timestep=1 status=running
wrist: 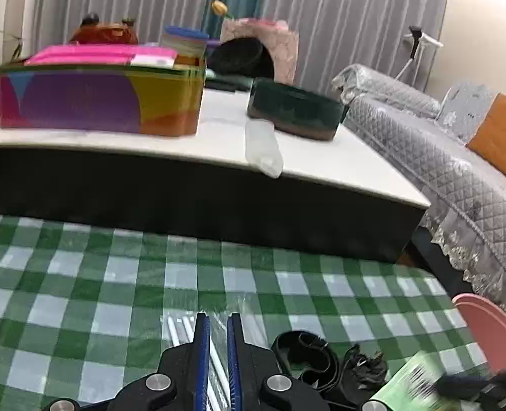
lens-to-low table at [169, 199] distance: 0.30 meters.
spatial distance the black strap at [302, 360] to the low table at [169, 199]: 0.19 meters.
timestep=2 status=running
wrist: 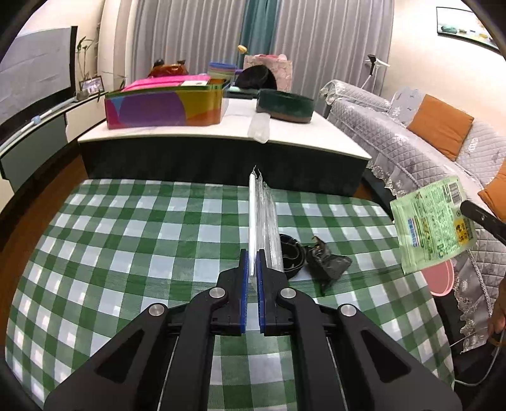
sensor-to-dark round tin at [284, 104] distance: 0.38 meters.
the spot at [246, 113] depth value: 0.41 meters.
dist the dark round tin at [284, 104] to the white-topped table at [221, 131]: 0.18 meters.
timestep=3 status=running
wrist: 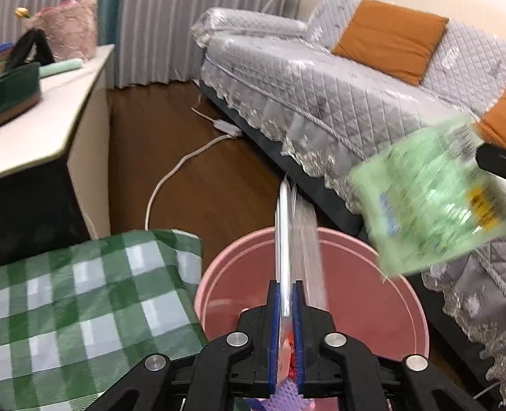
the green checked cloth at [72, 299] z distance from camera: 0.18 meters.
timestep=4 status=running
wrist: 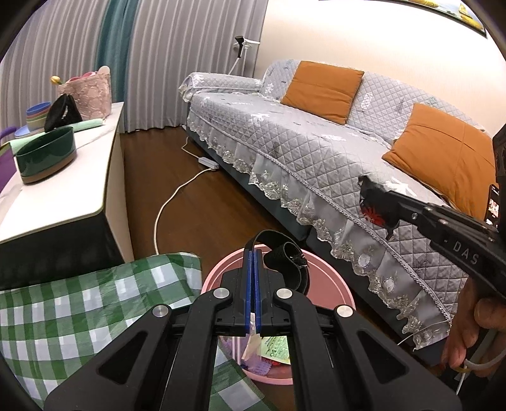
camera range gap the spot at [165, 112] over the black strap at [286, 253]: 1.55 meters.
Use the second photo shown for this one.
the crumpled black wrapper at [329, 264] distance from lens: 0.22 meters.
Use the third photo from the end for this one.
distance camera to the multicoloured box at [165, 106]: 0.28 meters.
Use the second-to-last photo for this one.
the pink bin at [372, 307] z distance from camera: 0.31 meters.
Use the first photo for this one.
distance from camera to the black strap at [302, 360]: 0.22 meters.
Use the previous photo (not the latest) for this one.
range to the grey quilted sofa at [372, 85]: 0.55 meters.
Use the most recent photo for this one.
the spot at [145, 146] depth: 1.35 meters.
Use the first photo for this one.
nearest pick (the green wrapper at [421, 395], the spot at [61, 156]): The green wrapper at [421, 395].
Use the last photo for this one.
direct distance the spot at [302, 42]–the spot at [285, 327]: 1.92 meters.
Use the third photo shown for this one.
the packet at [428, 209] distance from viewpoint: 0.15 meters.
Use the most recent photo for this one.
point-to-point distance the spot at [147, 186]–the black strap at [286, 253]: 0.98 meters.
